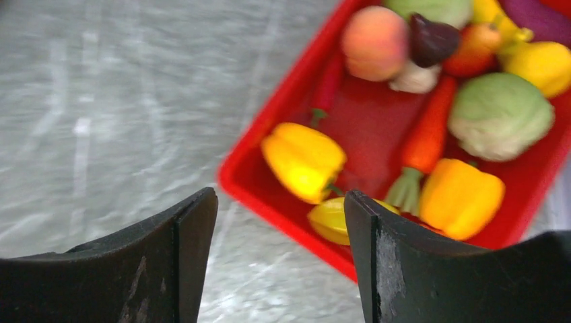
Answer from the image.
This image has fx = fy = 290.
Question: Looking at the picture, what's the actual width of the dark red fig?
(A) 120 millimeters
(B) 47 millimeters
(C) 75 millimeters
(D) 29 millimeters
Answer: (B)

Question: Estimate the distance that separates the dark red fig seen at [435, 37] and the peach-coloured toy fruit seen at [375, 33].
(A) 128 millimeters
(B) 60 millimeters
Answer: (B)

Question: How much distance separates the camera from the dark red fig?
(A) 62 millimeters
(B) 28 millimeters
(C) 135 millimeters
(D) 294 millimeters
Answer: (D)

